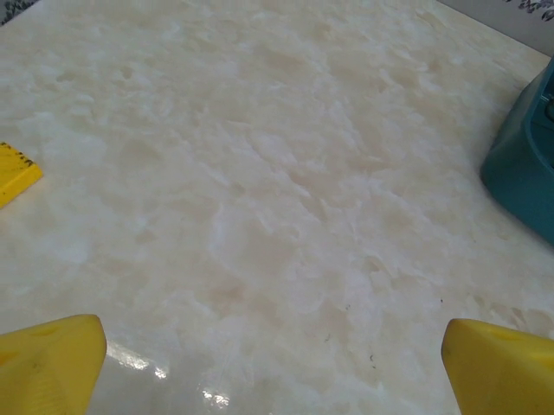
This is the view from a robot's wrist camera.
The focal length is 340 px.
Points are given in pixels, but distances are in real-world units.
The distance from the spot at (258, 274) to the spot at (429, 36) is 0.399 m.
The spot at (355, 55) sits 0.383 m from the camera.
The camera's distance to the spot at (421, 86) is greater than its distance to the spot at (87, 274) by 0.171 m.
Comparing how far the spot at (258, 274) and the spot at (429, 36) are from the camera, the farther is the spot at (429, 36).
